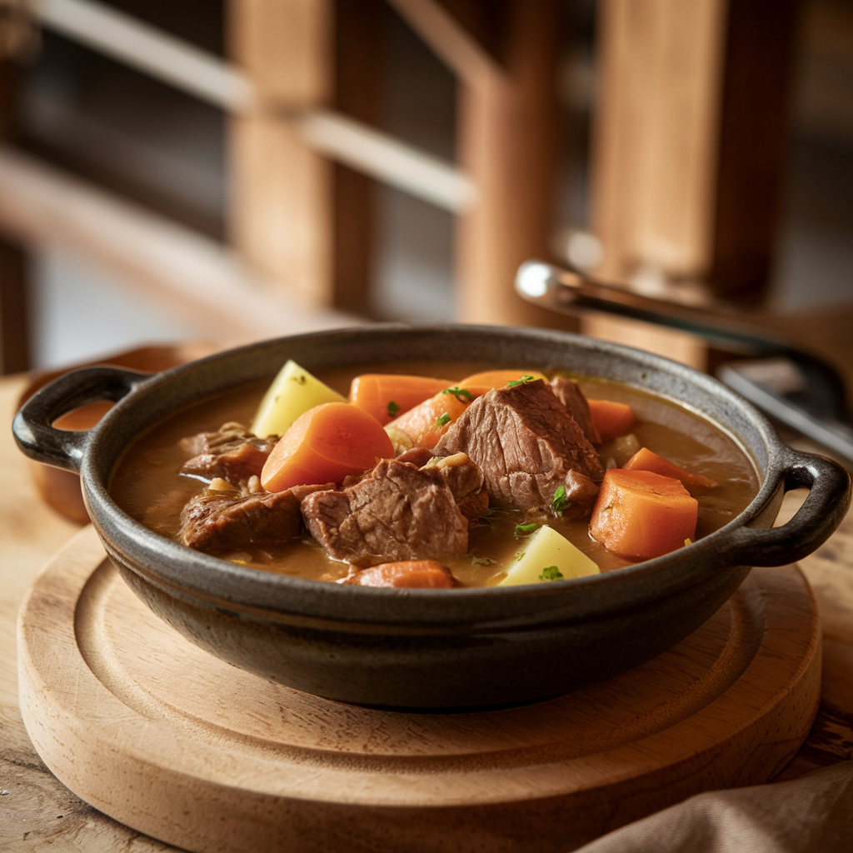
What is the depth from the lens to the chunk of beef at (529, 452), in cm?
85.1
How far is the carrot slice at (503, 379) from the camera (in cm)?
92.1
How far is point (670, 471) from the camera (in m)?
0.86
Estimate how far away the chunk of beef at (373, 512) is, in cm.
82.1
